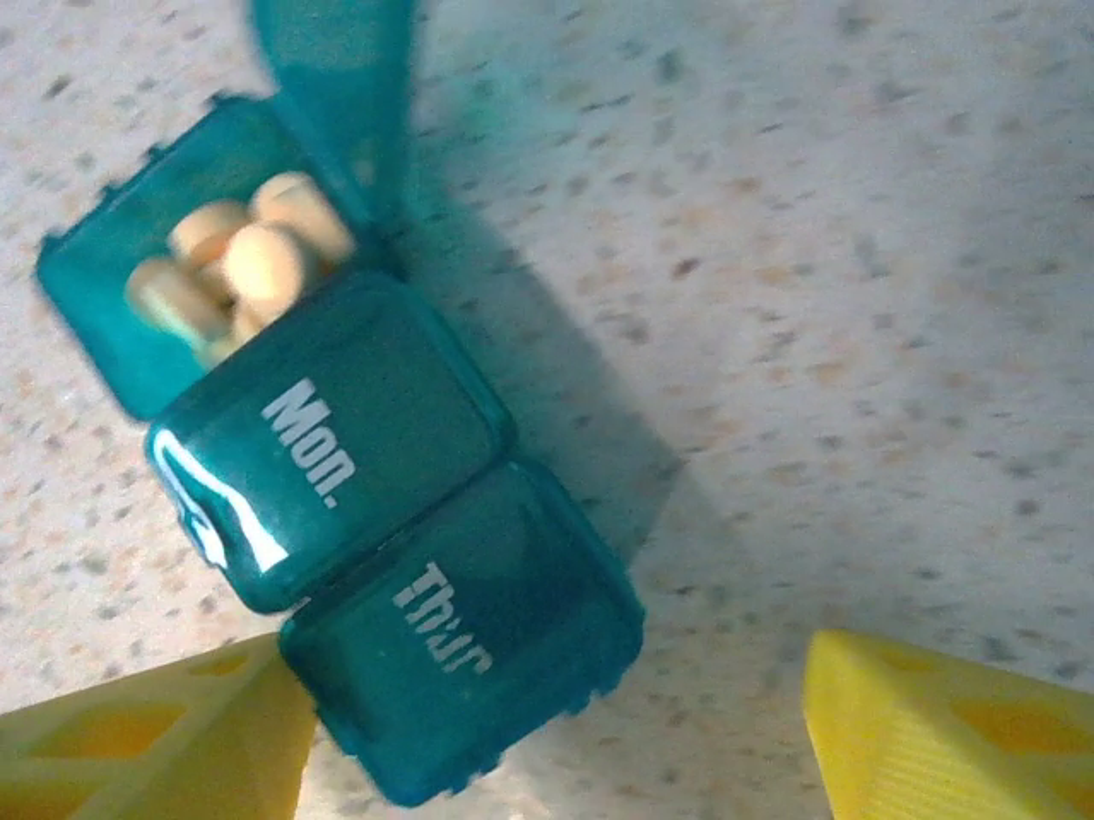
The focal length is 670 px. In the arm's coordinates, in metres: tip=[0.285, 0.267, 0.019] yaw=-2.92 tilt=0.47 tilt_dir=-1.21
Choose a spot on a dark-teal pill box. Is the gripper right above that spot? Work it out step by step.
Dark-teal pill box: pixel (325, 451)
Going straight down, the gripper lands at: (559, 665)
Offset right in the image ≈ -0.028 m
Offset up in the image ≈ 0.031 m
Image right, in the arm's axes = (cos(yaw), sin(yaw)) = (cos(-2.92), sin(-2.92)) = (-0.976, -0.220)
Image up, in the arm's axes = (-sin(yaw), cos(yaw)) = (0.220, -0.976)
Move = offset right × image right + offset up × image up = -0.028 × (-0.976, -0.220) + 0.031 × (0.220, -0.976) = (0.034, -0.024) m
New position = tip + move = (0.285, 0.267) + (0.034, -0.024) = (0.319, 0.243) m
Distance to move = √(0.034² + (-0.024)²) = 0.042 m
Lined up (within 0.02 m)? 0.042 ≥ 0.02, so no
